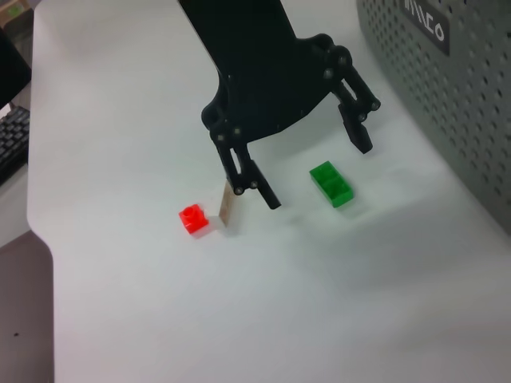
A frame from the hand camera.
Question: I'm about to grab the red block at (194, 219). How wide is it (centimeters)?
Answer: From the image, the width of the red block at (194, 219) is estimated at 1.6cm.

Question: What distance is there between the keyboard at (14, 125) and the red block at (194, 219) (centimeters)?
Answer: A straight line from the keyboard at (14, 125) to the red block at (194, 219) would be 59.2cm long.

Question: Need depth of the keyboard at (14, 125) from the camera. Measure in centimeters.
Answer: From the lens, the keyboard at (14, 125) is about 79.6cm away.

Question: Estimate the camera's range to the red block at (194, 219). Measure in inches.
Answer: The red block at (194, 219) appears at a camera distance of 13.3in.

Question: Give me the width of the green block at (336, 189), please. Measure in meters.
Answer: From the image, the width of the green block at (336, 189) is estimated at 0.016m.

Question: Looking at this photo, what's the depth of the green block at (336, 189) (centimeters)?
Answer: The green block at (336, 189) lies at roughly 31.6cm from the camera.

